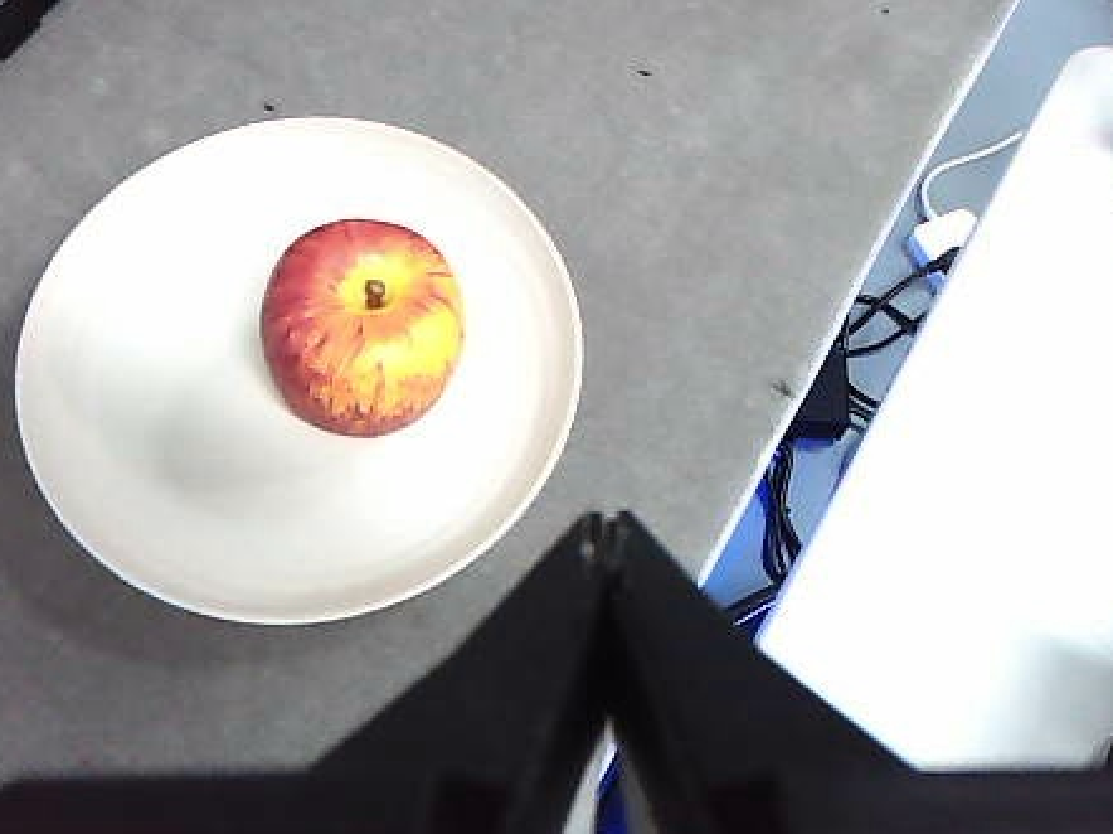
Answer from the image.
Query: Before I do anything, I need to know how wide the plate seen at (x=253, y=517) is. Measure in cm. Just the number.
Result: 20.4
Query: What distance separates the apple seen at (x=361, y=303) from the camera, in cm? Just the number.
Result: 40.6
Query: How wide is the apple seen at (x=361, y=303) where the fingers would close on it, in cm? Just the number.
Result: 7.1
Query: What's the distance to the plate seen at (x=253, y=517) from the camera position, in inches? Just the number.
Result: 16.2
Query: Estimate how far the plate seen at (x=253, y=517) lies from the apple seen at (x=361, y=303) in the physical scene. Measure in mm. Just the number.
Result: 87
